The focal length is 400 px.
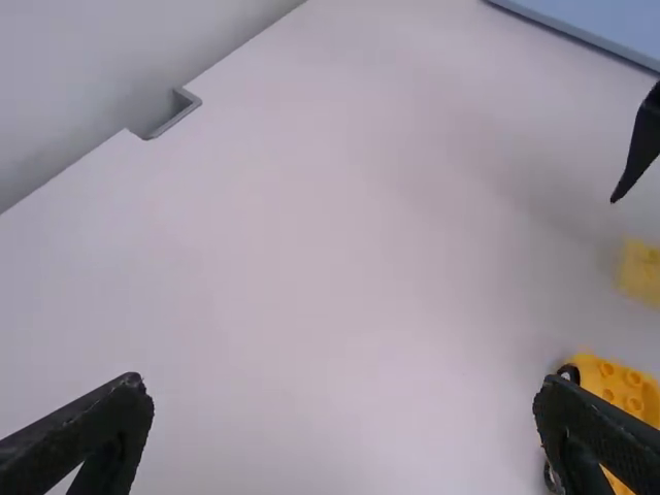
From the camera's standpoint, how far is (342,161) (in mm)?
341

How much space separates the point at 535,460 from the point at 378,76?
0.346m

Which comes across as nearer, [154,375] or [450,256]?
[154,375]

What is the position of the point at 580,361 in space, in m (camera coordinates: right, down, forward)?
(0.149, 0.068, 0.246)

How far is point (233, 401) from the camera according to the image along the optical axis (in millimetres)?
245

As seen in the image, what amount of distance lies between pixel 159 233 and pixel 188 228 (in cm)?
2.1

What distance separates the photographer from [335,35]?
42.6 centimetres

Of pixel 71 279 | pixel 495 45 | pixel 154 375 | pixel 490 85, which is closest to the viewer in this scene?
pixel 154 375

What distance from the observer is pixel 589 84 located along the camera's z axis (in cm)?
40.7

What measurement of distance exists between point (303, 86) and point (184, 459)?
324mm

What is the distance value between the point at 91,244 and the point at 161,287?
6.6 cm

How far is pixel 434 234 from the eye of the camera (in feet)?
1.018

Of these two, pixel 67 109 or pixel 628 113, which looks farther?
pixel 628 113

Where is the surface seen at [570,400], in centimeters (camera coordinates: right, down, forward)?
(4.7, 3.0, 8.1)

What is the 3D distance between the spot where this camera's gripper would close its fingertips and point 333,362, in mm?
169

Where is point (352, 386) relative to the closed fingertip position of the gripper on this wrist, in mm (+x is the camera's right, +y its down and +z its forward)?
(8, 50, 158)

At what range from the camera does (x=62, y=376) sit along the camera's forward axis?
246 millimetres

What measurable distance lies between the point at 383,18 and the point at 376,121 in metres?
0.163

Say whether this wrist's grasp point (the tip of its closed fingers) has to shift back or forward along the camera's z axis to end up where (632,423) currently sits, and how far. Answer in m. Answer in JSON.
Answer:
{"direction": "back", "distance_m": 0.027}

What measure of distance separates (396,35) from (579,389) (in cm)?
43.7

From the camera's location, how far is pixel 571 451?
0.269 ft

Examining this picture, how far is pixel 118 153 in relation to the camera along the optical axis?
13.22 inches

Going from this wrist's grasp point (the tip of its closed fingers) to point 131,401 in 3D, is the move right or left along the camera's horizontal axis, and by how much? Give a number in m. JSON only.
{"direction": "left", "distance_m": 0.045}

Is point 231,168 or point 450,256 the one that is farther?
point 231,168

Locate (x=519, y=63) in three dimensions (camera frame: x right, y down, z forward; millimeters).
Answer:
(189, -197, 418)

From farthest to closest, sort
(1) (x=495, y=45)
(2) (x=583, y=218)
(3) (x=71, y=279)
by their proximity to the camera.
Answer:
(1) (x=495, y=45)
(2) (x=583, y=218)
(3) (x=71, y=279)

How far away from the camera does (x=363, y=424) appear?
9.54 inches
